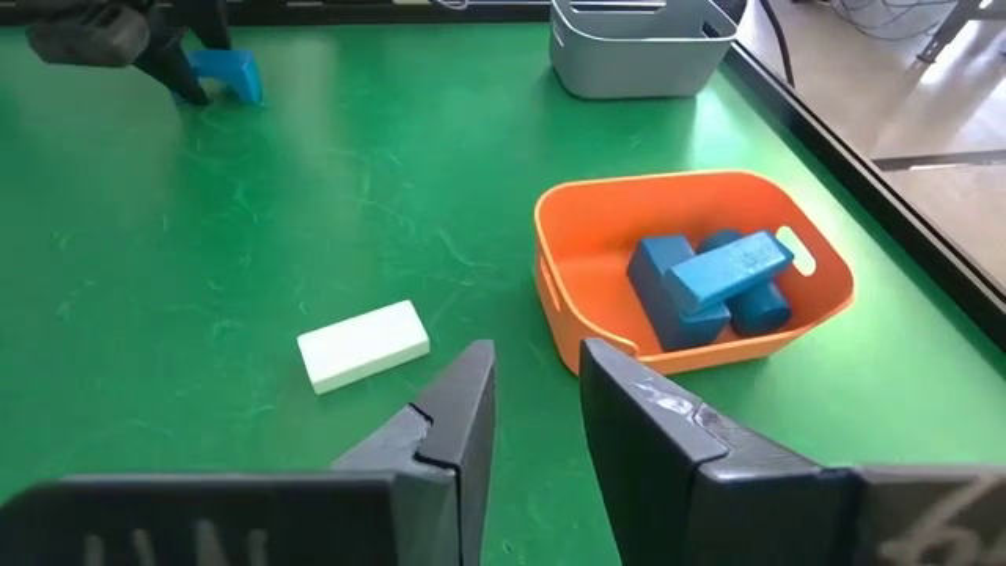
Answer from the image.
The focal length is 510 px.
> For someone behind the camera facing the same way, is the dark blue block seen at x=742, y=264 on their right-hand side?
yes
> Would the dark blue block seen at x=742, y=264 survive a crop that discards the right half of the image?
no
